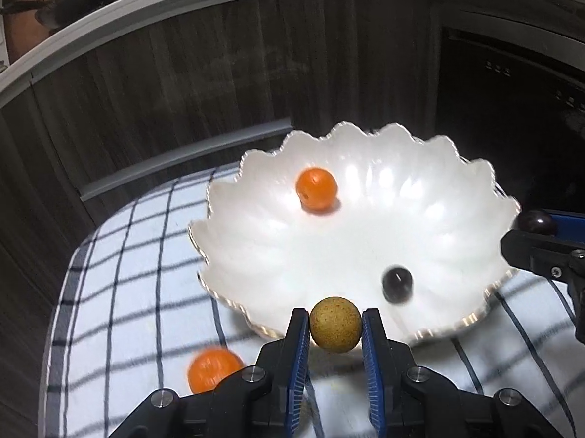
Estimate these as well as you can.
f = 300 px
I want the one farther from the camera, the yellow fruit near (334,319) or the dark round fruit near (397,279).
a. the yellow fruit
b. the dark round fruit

b

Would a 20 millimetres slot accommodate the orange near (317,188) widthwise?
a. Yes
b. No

b

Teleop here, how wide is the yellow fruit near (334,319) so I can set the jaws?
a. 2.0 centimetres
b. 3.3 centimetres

a

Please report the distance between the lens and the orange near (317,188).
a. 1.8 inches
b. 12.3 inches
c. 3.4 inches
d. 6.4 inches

b

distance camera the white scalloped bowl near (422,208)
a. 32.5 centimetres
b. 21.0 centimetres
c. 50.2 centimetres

a

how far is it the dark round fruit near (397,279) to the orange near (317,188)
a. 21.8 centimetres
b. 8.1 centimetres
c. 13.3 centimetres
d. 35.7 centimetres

c

